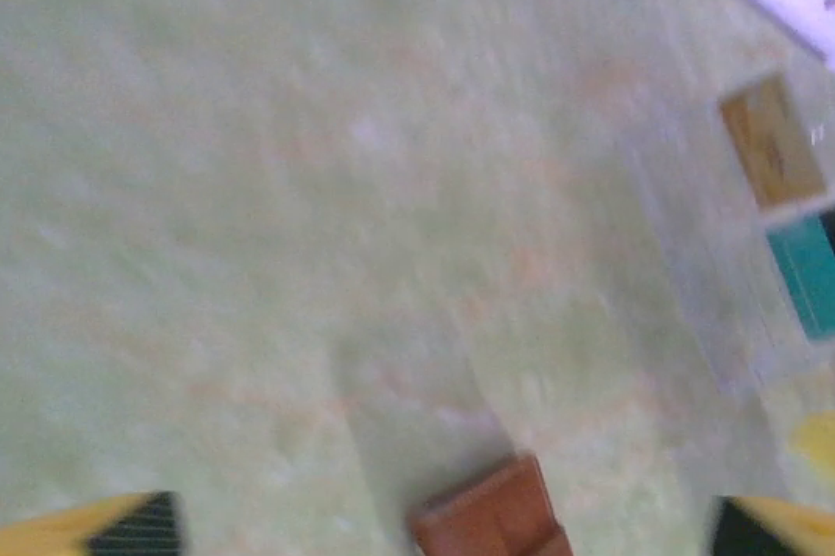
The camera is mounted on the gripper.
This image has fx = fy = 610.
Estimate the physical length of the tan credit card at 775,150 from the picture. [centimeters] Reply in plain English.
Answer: My estimate is 8.7 cm.
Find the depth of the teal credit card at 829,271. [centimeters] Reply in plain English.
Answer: 41.5 cm from the camera.
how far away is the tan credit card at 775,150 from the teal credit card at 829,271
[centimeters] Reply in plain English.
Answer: approx 9.1 cm
